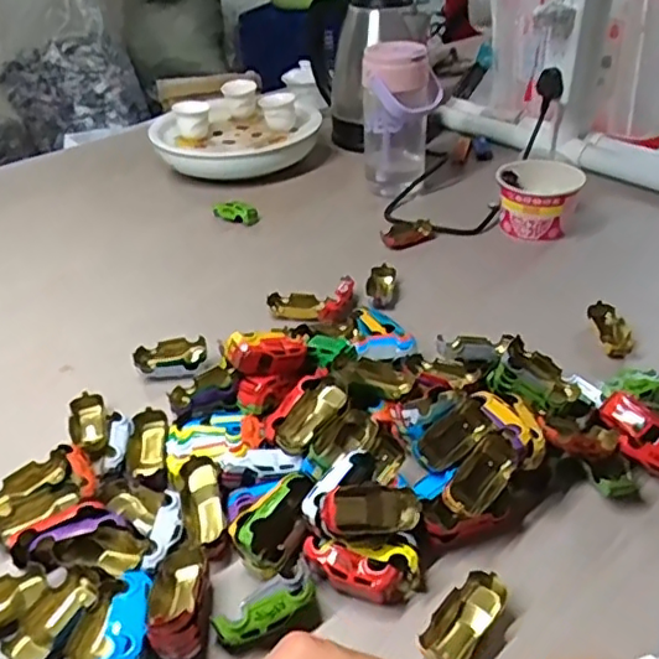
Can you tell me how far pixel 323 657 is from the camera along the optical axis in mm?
298

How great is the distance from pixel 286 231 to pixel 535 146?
0.369 metres

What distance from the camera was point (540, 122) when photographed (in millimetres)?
906

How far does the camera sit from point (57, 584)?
17.31 inches

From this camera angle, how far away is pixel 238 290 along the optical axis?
752mm

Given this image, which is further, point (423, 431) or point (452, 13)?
point (452, 13)

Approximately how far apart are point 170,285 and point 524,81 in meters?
0.582

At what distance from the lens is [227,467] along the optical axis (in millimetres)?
485

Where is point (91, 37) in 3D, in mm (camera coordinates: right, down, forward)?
(-743, -909, 2144)

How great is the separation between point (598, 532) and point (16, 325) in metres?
0.567

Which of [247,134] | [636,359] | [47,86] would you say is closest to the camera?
[636,359]

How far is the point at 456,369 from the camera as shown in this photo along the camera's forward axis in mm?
582

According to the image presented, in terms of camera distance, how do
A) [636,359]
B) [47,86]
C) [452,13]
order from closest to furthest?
1. [636,359]
2. [452,13]
3. [47,86]

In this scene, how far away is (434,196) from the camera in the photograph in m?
0.885

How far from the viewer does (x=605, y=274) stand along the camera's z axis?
70.1 cm

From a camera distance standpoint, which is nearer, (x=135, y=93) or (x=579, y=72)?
(x=579, y=72)

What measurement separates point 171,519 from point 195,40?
7.170 feet

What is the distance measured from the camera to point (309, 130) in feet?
3.316

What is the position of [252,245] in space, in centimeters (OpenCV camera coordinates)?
(-9.5, -10.3, 84.6)

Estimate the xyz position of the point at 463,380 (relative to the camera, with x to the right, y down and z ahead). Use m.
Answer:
(0.113, 0.043, 0.578)

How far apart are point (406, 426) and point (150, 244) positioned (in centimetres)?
47.1

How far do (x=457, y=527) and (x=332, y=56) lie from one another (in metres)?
0.818

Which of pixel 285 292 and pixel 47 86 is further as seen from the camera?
pixel 47 86
